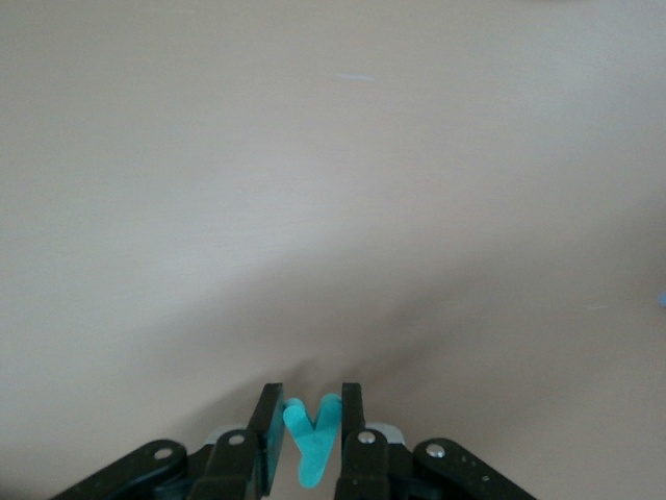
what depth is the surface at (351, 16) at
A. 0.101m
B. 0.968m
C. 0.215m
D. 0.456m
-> C
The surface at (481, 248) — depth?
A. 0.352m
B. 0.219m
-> B
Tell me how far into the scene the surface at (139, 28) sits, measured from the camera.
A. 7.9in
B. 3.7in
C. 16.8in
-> A
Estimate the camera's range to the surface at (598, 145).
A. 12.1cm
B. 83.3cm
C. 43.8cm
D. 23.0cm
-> D
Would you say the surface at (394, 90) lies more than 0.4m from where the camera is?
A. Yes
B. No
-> B
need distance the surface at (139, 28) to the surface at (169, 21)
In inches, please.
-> 0.6in
